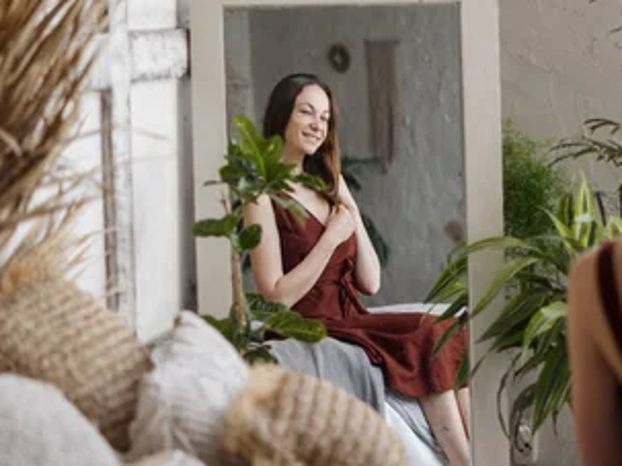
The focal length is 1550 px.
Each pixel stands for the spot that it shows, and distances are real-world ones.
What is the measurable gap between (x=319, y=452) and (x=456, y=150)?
172cm

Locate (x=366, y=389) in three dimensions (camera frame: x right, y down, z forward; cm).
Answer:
(13, 37, 370)

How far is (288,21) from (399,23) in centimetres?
27

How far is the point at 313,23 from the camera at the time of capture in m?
3.75

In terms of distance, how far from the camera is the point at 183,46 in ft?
12.3

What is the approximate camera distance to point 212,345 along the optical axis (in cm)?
239

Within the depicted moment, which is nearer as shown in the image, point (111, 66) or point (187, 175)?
point (111, 66)

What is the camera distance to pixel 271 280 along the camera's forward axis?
3.70 meters

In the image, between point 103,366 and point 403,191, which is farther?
point 403,191

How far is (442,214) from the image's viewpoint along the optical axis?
377 centimetres

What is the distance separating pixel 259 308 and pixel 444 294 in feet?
1.73

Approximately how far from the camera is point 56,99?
7.59 feet

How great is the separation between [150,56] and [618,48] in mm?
1289

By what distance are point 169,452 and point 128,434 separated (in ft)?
0.79

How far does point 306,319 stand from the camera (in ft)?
12.0

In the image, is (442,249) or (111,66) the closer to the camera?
(111,66)

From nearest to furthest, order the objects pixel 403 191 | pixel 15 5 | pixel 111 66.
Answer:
pixel 15 5
pixel 111 66
pixel 403 191

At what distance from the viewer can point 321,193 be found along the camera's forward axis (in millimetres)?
3740

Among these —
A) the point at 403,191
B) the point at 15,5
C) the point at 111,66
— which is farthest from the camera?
the point at 403,191

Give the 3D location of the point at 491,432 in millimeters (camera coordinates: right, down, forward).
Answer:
(440, 485, 3784)

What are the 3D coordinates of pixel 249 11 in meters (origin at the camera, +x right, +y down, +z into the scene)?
(-0.15, -0.54, 3.76)

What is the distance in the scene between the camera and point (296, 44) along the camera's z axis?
3746 millimetres

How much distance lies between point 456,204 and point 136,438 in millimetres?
1729
